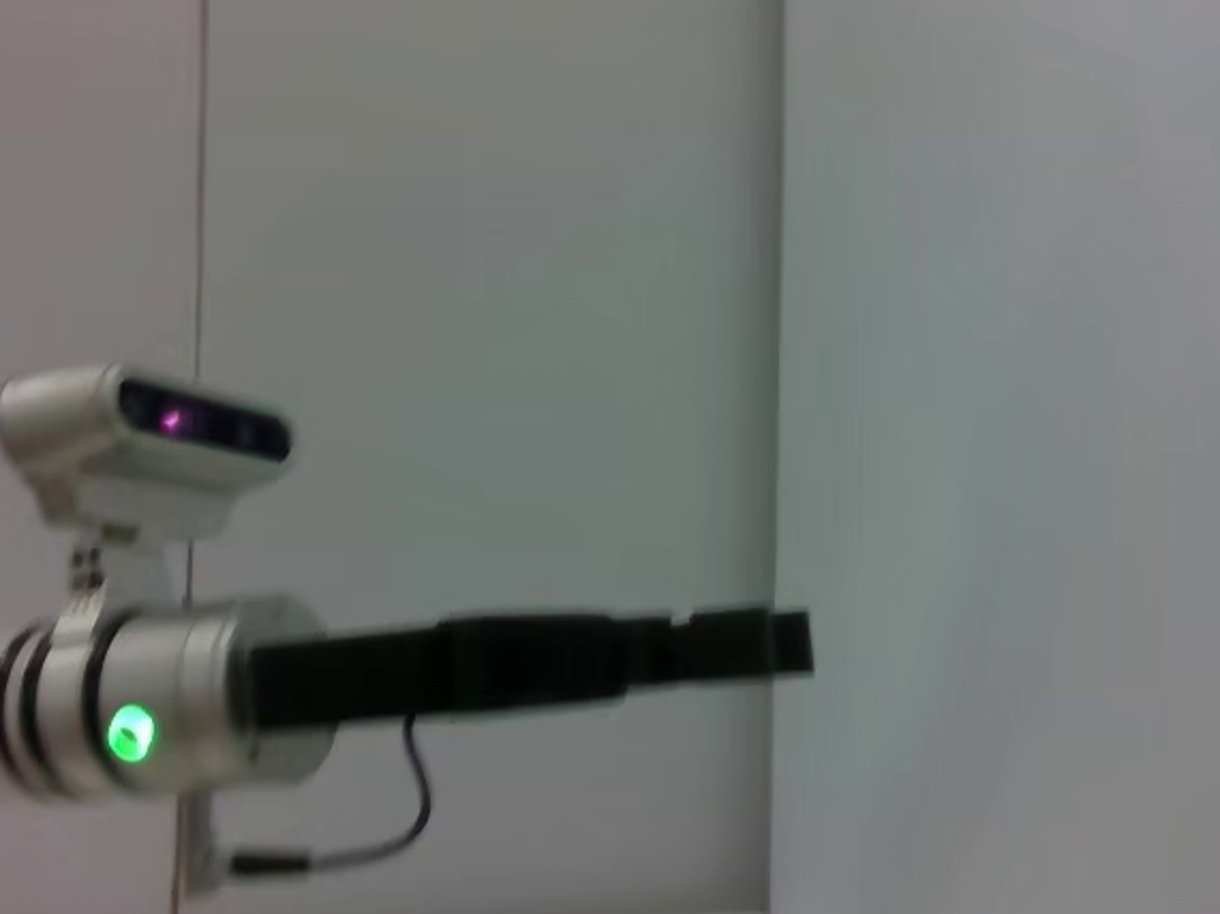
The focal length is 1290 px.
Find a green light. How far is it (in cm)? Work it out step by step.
Pixel: (131, 735)
Edges: (118, 757), (146, 708)
Size in pixels = √((146 − 118)² + (757 − 708)²) = 56 px
True size ≈ 1.5 cm
Distance = focal length × true size ÷ size in pixels = 1290 × 1.5 ÷ 56 = 34.6 cm
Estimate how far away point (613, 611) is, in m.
0.751
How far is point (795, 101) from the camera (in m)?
0.786
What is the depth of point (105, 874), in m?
0.637
